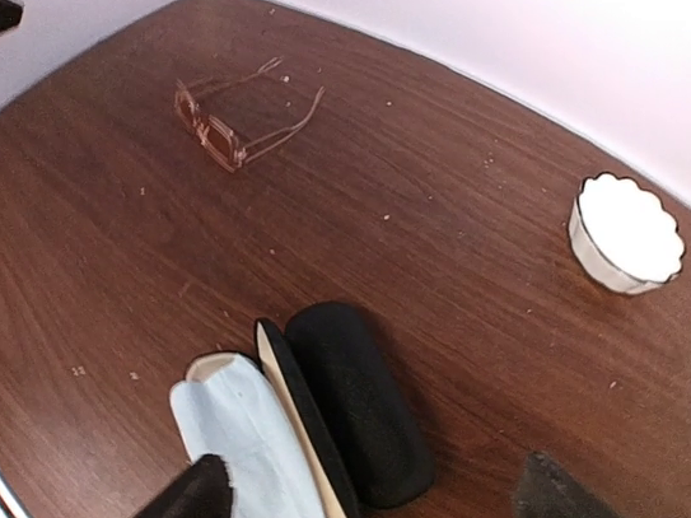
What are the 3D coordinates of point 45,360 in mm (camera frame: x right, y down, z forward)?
(-264, 90, 309)

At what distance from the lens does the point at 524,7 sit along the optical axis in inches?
17.78

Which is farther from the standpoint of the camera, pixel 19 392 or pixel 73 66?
pixel 73 66

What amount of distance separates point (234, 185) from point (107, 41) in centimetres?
43.8

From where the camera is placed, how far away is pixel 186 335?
335mm

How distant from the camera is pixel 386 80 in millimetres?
534

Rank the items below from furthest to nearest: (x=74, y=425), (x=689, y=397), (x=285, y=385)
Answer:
(x=689, y=397), (x=74, y=425), (x=285, y=385)

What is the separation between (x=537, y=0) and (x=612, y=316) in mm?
388

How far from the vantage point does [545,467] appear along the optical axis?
0.085m

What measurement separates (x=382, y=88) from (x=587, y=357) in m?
0.397

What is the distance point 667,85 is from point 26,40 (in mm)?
942

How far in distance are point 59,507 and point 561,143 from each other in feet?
2.152

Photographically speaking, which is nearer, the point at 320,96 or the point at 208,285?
the point at 208,285

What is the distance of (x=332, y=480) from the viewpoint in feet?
0.722

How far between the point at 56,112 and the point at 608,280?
70.4cm

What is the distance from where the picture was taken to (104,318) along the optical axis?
1.102 feet

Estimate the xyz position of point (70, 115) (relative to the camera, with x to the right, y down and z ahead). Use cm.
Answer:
(-37.3, -19.0, 47.9)

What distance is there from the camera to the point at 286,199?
415 millimetres

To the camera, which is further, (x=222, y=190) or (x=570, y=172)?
(x=570, y=172)

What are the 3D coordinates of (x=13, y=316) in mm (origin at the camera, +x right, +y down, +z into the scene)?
(-318, 56, 327)

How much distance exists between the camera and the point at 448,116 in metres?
0.501

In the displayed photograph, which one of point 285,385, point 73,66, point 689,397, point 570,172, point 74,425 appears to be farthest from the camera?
point 73,66

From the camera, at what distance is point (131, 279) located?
358mm
